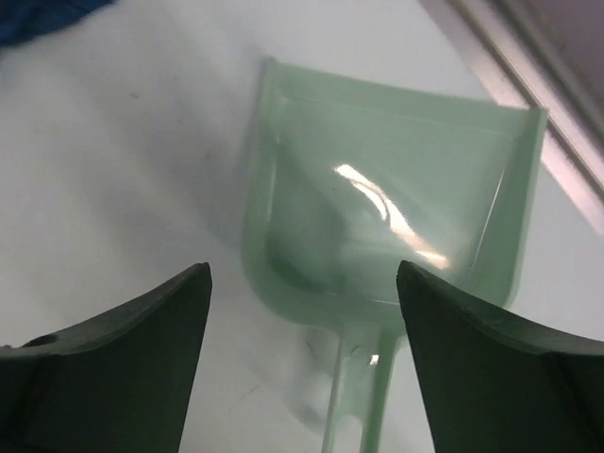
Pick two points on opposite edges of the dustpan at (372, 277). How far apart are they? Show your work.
Real size ≈ 18.1 cm
Edge pixels: (347, 415), (407, 89)
Size in the image = √((407 − 347)² + (415 − 89)²) = 331 px
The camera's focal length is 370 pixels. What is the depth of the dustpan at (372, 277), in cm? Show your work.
Depth = focal length × real size / size in the image = 370 × 18.1 / 331 = 20.2 cm
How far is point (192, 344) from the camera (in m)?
0.127
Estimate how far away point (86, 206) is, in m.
0.196
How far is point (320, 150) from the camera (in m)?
0.196
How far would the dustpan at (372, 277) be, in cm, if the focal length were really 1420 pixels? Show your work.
Depth = focal length × real size / size in the image = 1420 × 18.1 / 331 = 77.6 cm
